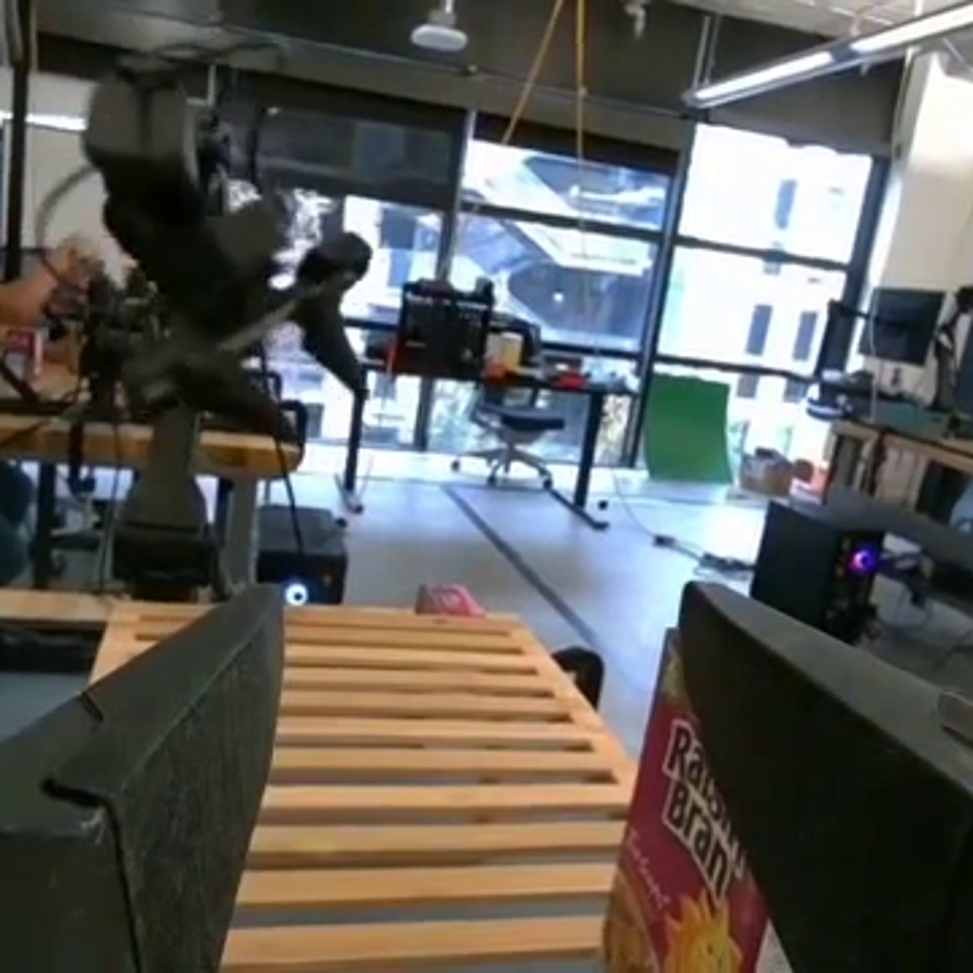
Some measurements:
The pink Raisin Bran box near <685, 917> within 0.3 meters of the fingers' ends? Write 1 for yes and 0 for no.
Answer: 1
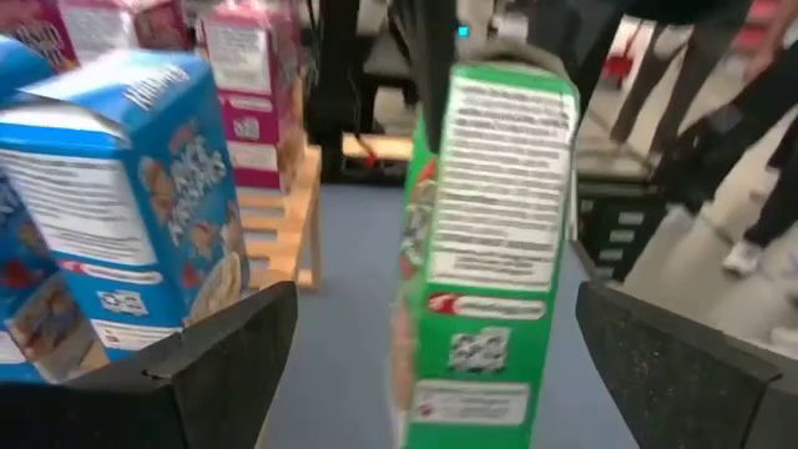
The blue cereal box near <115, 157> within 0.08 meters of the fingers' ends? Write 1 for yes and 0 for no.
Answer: 0
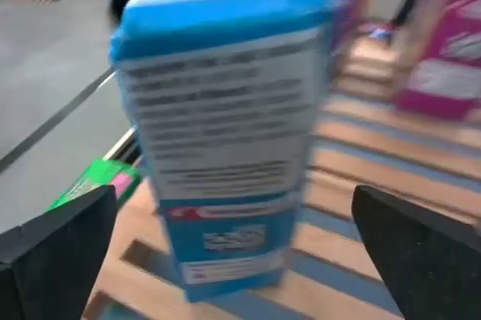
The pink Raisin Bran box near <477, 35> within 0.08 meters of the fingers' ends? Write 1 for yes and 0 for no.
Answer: 0
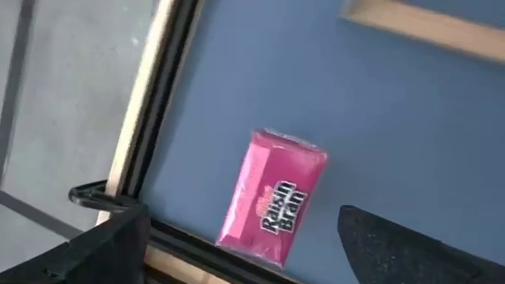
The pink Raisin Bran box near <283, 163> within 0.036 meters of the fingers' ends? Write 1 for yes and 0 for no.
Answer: 0
